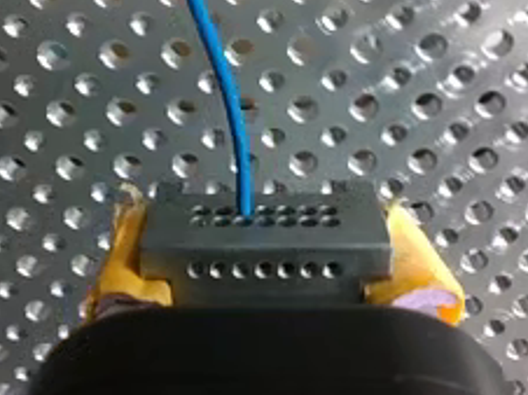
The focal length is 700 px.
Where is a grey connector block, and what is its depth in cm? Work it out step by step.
Location: (295, 255)
Edges: (141, 246), (388, 243)
Size in the image = √((388 - 141)² + (246 - 243)²) = 247 px
Real size ≈ 4.0 cm
Distance from the camera = focal length × real size / size in the image = 700 × 4.0 / 247 = 11.3 cm
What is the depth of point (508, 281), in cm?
25.8
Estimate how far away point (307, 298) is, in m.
0.12
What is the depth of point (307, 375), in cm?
7.6
